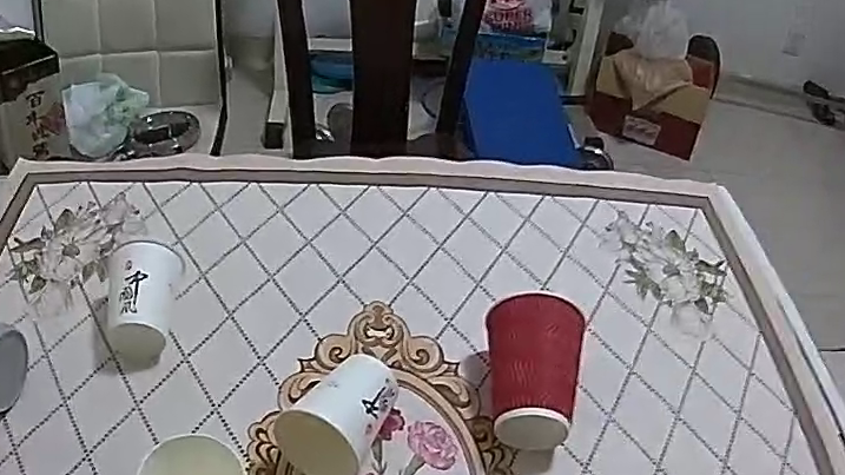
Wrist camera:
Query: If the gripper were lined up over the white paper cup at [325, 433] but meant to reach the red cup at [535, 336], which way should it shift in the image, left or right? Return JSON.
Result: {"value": "right"}
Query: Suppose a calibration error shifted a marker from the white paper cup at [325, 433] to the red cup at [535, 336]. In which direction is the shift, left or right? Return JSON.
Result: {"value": "right"}
